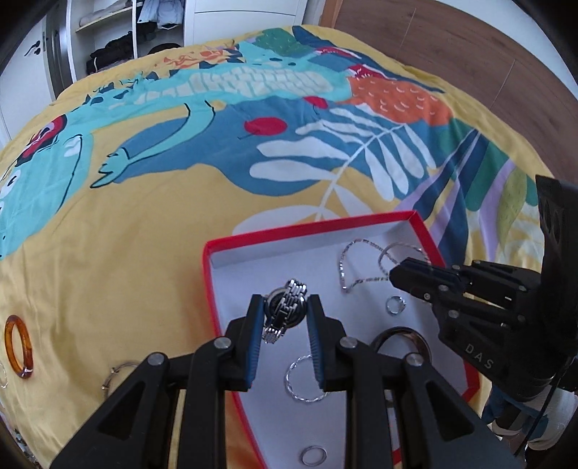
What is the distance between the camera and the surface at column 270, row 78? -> 39.7 cm.
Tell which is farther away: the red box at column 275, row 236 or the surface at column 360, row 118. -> The farther one is the surface at column 360, row 118.
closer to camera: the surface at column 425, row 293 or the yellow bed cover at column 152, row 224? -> The surface at column 425, row 293 is closer to the camera.
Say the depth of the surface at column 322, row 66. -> Looks like 46.2 cm.
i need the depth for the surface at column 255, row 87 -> 35.6 cm from the camera.
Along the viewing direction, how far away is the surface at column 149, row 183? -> I'd say 20.3 cm.
